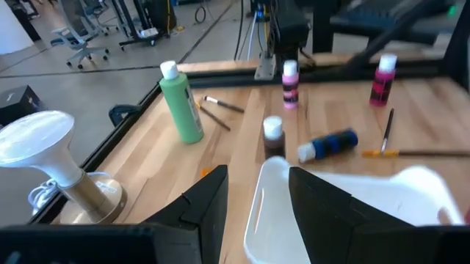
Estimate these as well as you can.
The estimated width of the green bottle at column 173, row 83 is 1.8 inches.
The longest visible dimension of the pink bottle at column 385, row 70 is 4.0 inches.
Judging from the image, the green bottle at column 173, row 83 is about 6.5 inches long.
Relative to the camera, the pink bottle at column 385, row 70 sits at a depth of 17.4 inches.
